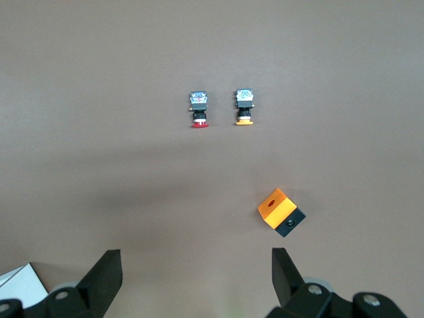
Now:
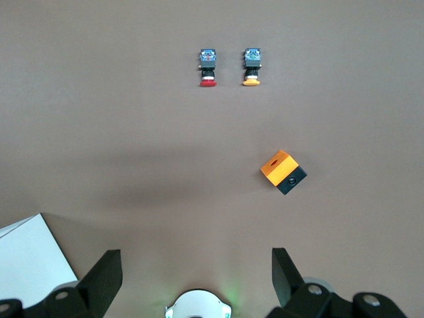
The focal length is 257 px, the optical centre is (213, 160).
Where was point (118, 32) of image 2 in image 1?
[105, 76]
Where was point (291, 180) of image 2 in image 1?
[290, 222]
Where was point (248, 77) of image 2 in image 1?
[240, 118]
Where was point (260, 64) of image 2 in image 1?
[252, 104]
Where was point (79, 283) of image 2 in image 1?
on the gripper
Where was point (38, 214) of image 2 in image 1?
[28, 264]
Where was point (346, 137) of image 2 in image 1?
[343, 172]
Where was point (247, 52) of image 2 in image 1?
[239, 92]
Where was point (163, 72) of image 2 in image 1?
[153, 115]
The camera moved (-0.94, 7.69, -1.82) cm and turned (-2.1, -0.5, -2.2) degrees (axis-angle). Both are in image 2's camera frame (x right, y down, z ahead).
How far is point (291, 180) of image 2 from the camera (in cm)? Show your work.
In image 1: (290, 222)
Lens distortion: small
With the camera's turn undone = (290, 222) rotated by (2.1, 0.5, 2.2) degrees = (290, 215)
Disparity in y = 215 - 180 = 35 px
Pixels from centre = 215 - 160 = 55 px
Depth = (focal length * move down - pixels from centre * move ahead) / disparity = (257 * 7.69 - 55 * (-1.82)) / 35 = (1976.33 - (-100.1)) / 35 = 2076.43 / 35 = 59.3 cm
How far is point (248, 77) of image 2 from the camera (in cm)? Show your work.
In image 1: (240, 118)
Lens distortion: small
With the camera's turn undone = (240, 118) rotated by (2.1, 0.5, 2.2) degrees = (244, 109)
Disparity in y = 109 - 77 = 32 px
Pixels from centre = 109 - 160 = -51 px
Depth = (focal length * move down - pixels from centre * move ahead) / disparity = (257 * 7.69 - (-51) * (-1.82)) / 32 = (1976.33 - 92.82) / 32 = 1883.51 / 32 = 58.9 cm
